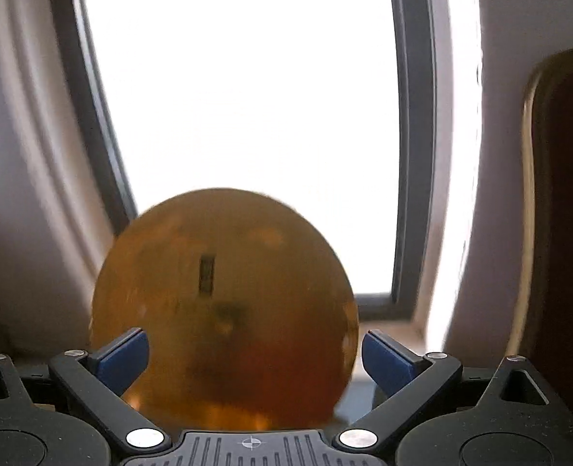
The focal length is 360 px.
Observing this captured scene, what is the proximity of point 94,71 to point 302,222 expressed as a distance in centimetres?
40.7

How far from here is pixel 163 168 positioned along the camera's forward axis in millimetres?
573

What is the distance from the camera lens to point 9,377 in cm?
6.4

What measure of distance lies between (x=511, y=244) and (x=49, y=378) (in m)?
0.400

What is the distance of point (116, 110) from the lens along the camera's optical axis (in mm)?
527

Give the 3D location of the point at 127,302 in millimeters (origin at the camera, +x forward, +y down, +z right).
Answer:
(456, 92, -216)

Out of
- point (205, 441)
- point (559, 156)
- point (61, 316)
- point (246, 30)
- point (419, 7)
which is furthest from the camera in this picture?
point (61, 316)

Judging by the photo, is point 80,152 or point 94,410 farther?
point 80,152

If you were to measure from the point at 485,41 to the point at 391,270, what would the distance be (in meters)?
0.405

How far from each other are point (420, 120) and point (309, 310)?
0.970 feet

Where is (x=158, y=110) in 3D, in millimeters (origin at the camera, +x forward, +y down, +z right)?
(528, -197, -198)

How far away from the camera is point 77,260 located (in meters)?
0.515

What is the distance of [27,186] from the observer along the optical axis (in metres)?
0.442

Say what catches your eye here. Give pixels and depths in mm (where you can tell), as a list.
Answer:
- window (248, 116)
- lid (224, 305): 428 mm

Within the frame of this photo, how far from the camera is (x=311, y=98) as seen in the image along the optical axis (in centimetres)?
50.0

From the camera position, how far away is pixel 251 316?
41.8cm

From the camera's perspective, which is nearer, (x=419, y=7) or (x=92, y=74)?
(x=419, y=7)

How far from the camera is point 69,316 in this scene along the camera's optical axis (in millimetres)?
549
